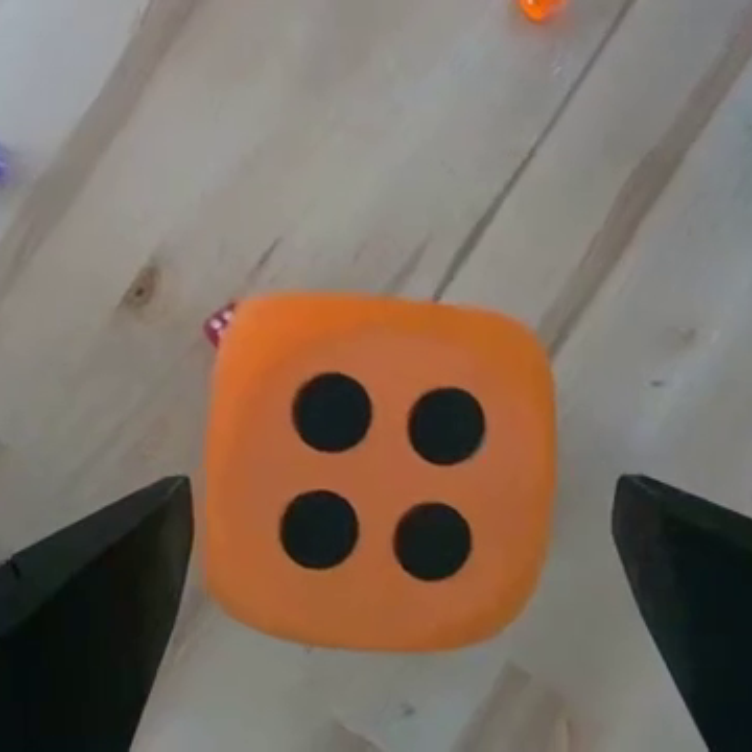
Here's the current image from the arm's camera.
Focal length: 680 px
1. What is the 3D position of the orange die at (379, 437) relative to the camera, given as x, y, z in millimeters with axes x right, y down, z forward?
(7, 12, 146)
